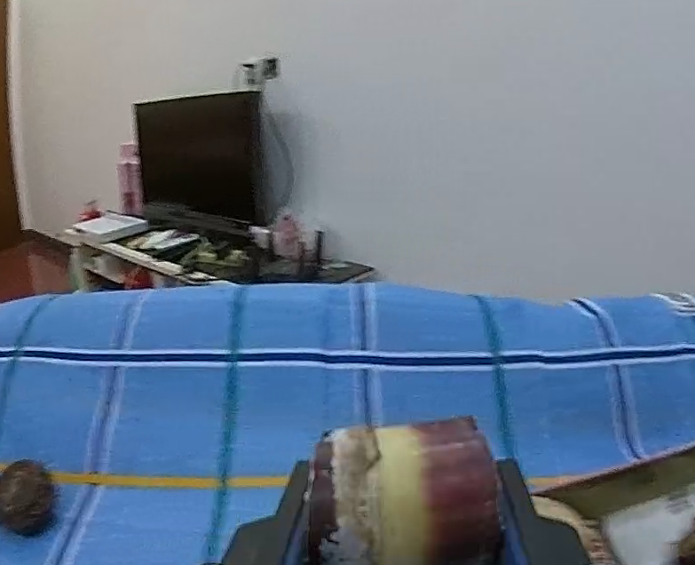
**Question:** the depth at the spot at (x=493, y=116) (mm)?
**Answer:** 1292 mm

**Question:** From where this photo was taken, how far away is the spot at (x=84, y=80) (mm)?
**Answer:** 2687 mm

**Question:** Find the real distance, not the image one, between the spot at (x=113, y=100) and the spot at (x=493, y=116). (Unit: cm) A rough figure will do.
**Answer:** 204 cm

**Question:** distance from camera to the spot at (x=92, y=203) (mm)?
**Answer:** 2375 mm

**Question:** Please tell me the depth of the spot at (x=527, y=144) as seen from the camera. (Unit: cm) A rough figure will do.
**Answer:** 125 cm

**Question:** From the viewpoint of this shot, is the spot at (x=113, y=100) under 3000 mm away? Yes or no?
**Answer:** yes

